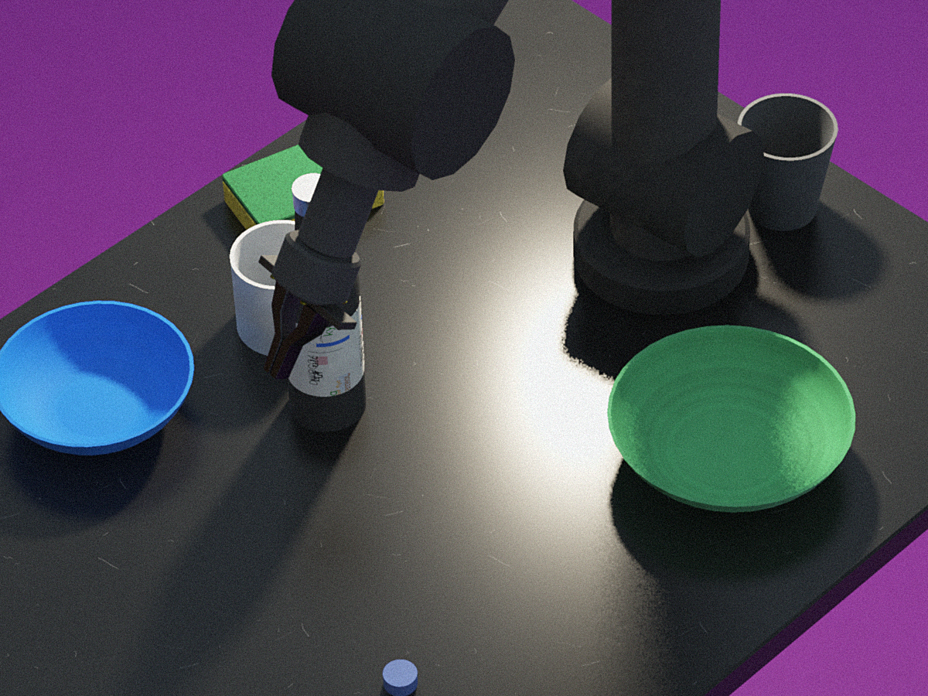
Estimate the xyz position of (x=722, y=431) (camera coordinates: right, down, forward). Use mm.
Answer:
(200, 65, 2509)

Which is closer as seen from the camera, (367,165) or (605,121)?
(367,165)

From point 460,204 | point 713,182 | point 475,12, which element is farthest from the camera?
point 460,204

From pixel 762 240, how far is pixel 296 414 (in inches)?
16.62

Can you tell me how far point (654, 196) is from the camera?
8.287 feet

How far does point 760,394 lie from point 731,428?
0.04 metres

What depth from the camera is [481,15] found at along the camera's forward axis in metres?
2.12

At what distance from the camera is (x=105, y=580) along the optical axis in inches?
95.33

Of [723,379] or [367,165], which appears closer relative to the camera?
[367,165]

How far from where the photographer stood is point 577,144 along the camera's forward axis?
8.384ft

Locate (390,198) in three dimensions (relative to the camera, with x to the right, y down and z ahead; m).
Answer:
(-0.061, -0.124, 2.705)

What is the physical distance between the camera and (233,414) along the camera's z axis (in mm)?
2537

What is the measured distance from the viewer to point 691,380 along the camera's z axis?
8.310 ft

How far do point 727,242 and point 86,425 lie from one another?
532 mm

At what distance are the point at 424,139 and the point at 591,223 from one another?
55.4 cm

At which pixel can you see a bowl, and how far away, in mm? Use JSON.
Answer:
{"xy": [94, 377], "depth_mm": 2562}

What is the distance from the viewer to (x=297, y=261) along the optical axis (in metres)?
2.17

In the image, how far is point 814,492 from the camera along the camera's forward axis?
2.47 metres
